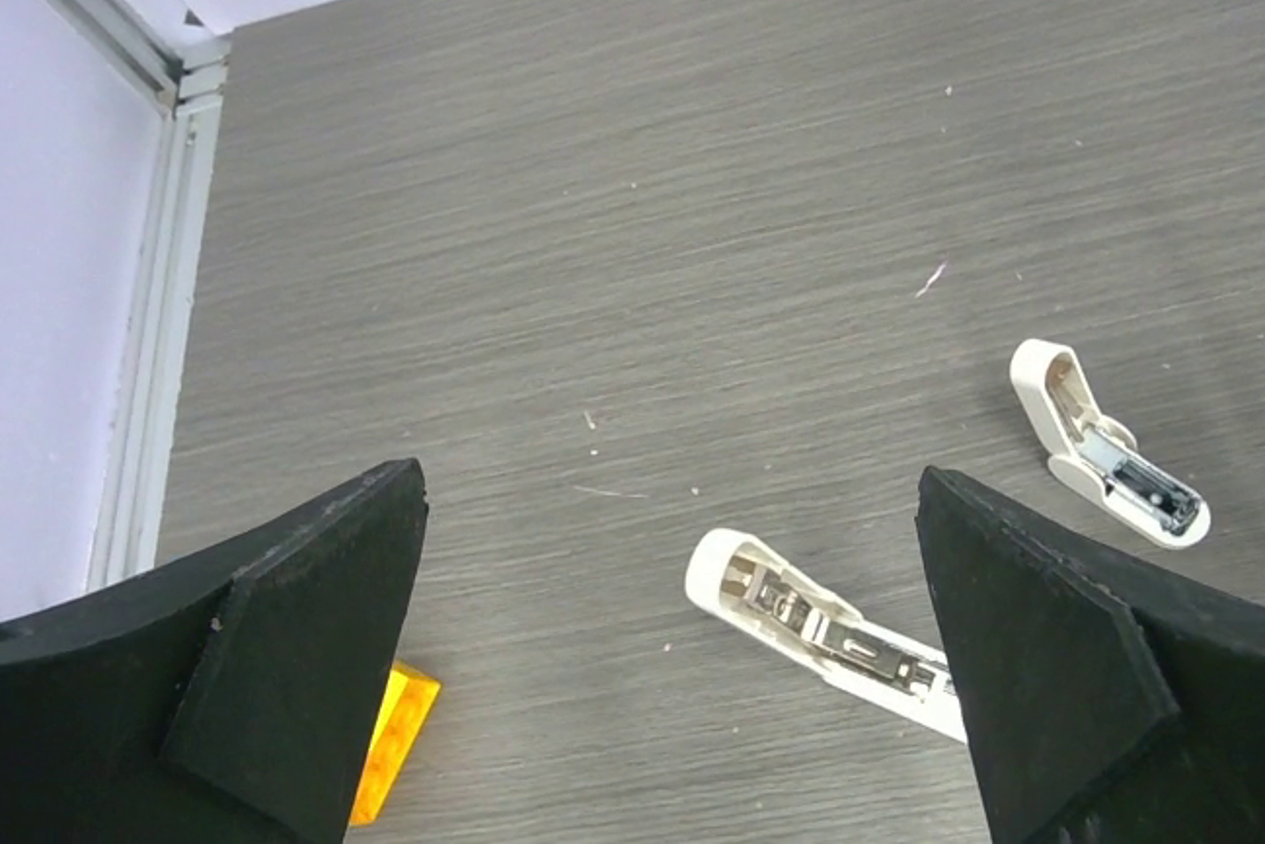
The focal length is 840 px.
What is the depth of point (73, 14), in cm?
57.3
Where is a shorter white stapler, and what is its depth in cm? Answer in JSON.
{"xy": [1106, 445], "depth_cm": 35.3}
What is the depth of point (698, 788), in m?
0.349
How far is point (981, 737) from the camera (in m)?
0.118
